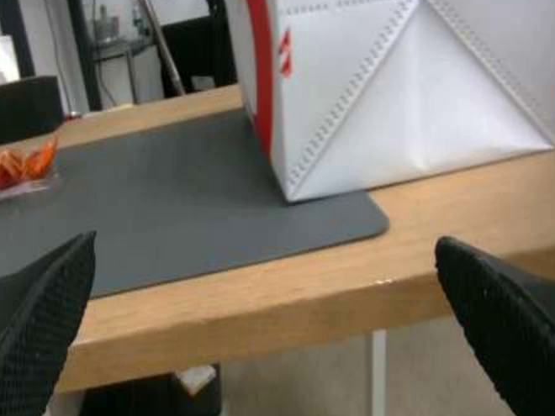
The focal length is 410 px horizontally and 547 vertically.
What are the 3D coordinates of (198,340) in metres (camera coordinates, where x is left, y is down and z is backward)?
(0.041, 0.052, -0.206)

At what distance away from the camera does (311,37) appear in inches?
10.59

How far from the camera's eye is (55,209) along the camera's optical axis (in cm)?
36.5

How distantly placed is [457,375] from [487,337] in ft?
4.385

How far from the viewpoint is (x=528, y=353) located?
9.0 cm

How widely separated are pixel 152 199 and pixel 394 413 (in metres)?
1.046

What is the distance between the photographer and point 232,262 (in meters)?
0.244

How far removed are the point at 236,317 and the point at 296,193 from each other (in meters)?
0.107

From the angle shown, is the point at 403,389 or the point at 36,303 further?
the point at 403,389

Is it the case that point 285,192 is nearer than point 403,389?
Yes

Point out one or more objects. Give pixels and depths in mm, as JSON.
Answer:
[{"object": "bag", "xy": [414, 50], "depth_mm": 288}]

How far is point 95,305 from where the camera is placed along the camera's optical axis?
225mm

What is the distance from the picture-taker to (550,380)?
8.4 centimetres

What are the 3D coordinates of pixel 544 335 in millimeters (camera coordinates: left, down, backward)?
(-52, 19, -85)

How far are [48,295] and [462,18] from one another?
0.941ft

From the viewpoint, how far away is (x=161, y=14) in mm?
2662

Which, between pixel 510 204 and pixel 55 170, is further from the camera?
pixel 55 170

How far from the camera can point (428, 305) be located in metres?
0.218
